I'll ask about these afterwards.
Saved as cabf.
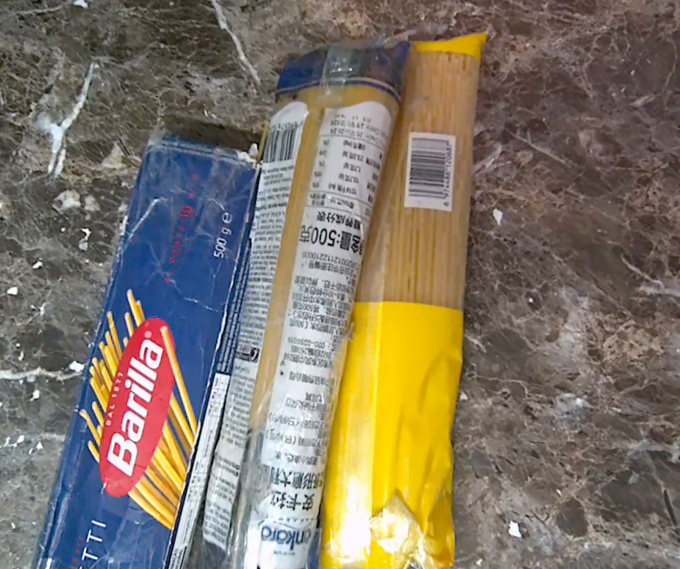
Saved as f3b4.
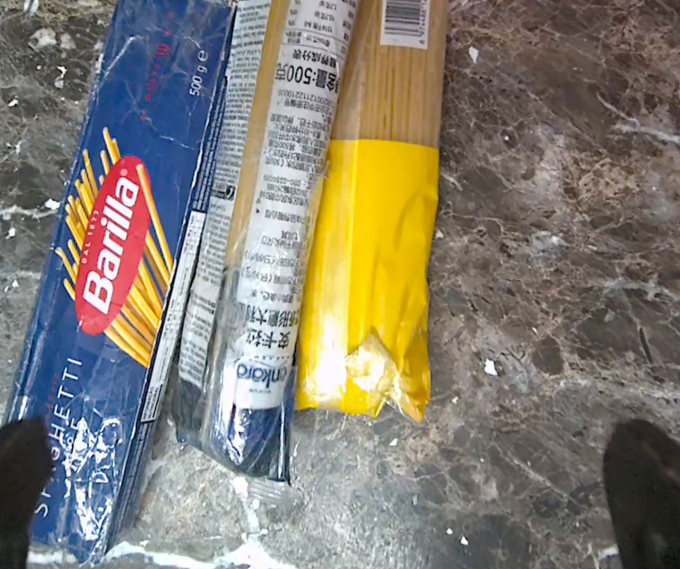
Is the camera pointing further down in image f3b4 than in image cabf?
Yes
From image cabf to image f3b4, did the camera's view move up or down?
Down
